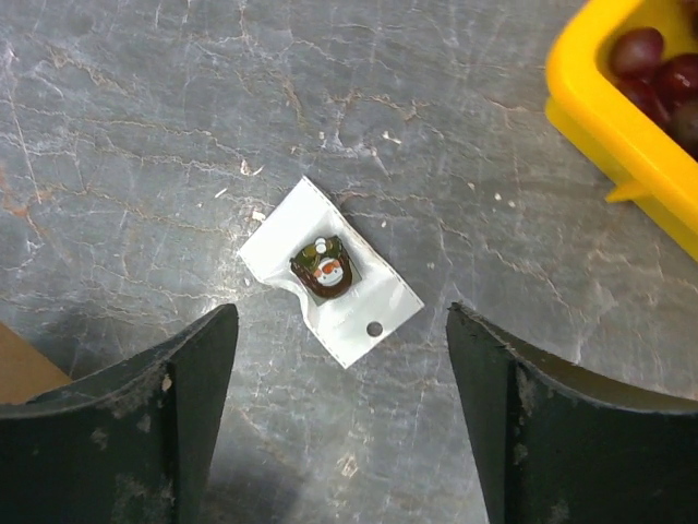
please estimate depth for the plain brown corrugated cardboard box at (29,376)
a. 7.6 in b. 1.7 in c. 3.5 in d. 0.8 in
a.
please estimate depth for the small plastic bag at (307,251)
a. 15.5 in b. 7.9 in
b.
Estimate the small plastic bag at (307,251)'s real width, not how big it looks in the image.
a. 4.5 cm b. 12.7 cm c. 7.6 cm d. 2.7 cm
a.
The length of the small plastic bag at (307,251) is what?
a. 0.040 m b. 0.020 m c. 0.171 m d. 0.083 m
d.
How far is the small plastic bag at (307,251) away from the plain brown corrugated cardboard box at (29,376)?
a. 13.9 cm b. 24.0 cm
a.
